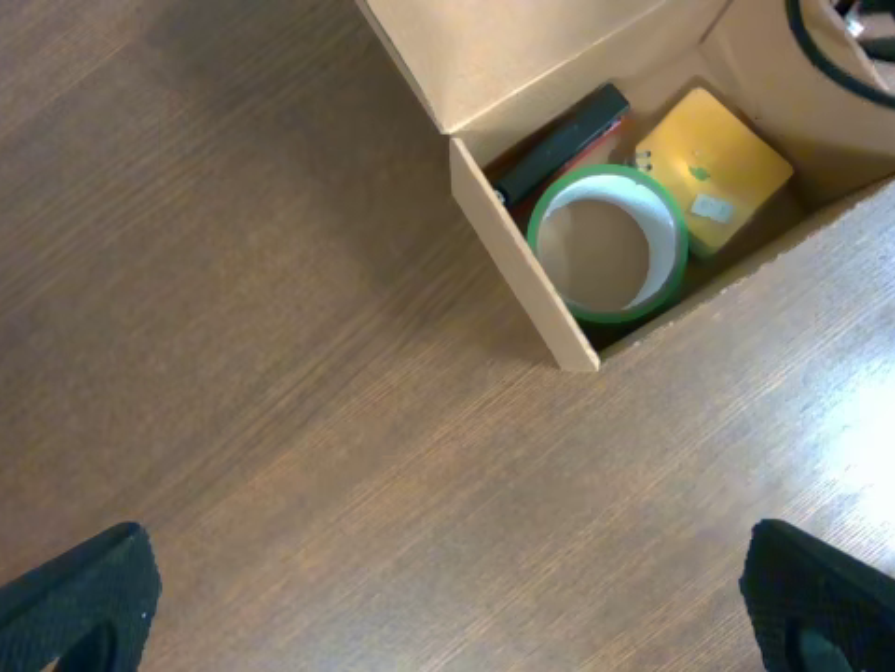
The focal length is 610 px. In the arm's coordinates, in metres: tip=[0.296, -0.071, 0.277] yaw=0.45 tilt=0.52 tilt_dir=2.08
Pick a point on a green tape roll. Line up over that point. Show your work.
Green tape roll: at (612, 185)
Spot straight below the gripper: (473, 419)
Gap right in the image ≈ 0.079 m
Gap up in the image ≈ 0.136 m
Image right, in the arm's axes = (cos(yaw), sin(yaw)) = (cos(0.45), sin(0.45)) = (0.900, 0.435)
Image up, in the arm's axes = (-sin(yaw), cos(yaw)) = (-0.435, 0.900)
Move = gap right · image right + gap up · image up = 0.079 · (0.900, 0.435) + 0.136 · (-0.435, 0.900) = (0.012, 0.157) m
New position = tip + move = (0.296, -0.071) + (0.012, 0.157) = (0.308, 0.086) m
Length of the move = √(0.012² + 0.157²) = 0.157 m
Lined up already (within 0.02 m)? 0.157 ≥ 0.02, so no
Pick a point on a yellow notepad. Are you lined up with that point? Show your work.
Yellow notepad: at (703, 155)
Spot straight below the gripper: (473, 419)
Gap right in the image ≈ 0.139 m
Gap up in the image ≈ 0.161 m
Image right, in the arm's axes = (cos(yaw), sin(yaw)) = (cos(0.45), sin(0.45)) = (0.900, 0.435)
Image up, in the arm's axes = (-sin(yaw), cos(yaw)) = (-0.435, 0.900)
Move = gap right · image right + gap up · image up = 0.139 · (0.900, 0.435) + 0.161 · (-0.435, 0.900) = (0.055, 0.205) m
New position = tip + move = (0.296, -0.071) + (0.055, 0.205) = (0.351, 0.134) m
Length of the move = √(0.055² + 0.205²) = 0.212 m
Lined up (within 0.02 m)? 0.212 ≥ 0.02, so no
